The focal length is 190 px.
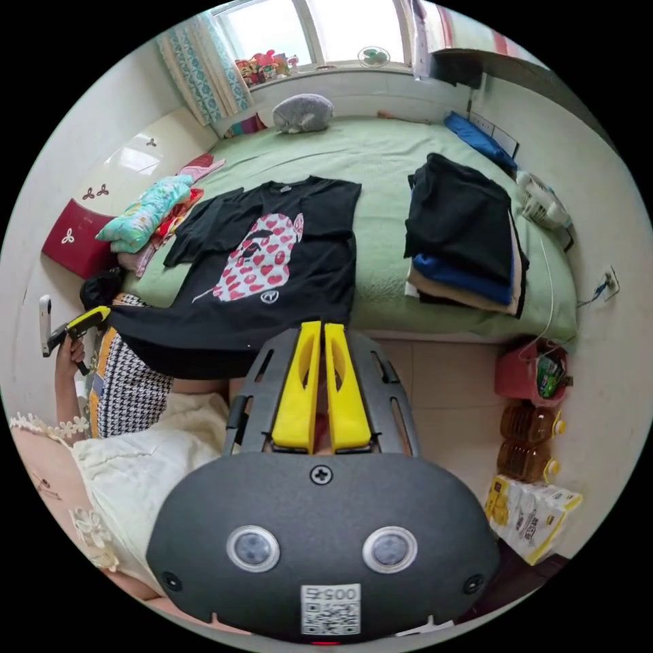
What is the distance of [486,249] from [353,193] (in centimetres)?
41.6

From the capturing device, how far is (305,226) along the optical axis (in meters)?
0.479

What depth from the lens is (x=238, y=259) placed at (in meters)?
0.490

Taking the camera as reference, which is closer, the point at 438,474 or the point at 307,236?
the point at 438,474

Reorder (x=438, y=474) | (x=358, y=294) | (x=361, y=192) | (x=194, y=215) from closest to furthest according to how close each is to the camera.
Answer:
1. (x=438, y=474)
2. (x=358, y=294)
3. (x=361, y=192)
4. (x=194, y=215)

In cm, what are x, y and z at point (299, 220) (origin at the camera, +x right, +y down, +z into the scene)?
(-8.1, -31.8, 49.2)

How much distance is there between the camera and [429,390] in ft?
2.390

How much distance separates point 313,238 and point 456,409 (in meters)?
0.875

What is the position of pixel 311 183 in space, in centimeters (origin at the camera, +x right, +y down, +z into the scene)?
(-5.8, -51.7, 55.2)

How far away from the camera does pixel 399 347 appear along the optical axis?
810 mm

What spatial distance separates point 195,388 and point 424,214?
1.961 ft

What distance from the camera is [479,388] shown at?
0.685 metres

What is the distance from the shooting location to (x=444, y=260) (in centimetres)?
27.7

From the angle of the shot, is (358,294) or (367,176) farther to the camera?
(367,176)

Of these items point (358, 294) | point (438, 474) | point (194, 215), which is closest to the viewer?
point (438, 474)

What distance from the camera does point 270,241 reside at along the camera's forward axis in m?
0.485

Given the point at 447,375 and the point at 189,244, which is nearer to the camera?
the point at 189,244

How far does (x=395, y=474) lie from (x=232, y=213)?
770 mm

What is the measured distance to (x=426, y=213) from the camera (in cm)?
28.7

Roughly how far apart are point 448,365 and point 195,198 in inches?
58.72

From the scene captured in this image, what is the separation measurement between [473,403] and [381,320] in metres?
0.686

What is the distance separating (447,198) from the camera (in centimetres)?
27.8

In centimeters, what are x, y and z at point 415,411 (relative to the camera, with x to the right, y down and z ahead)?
(37.1, 34.2, 71.0)
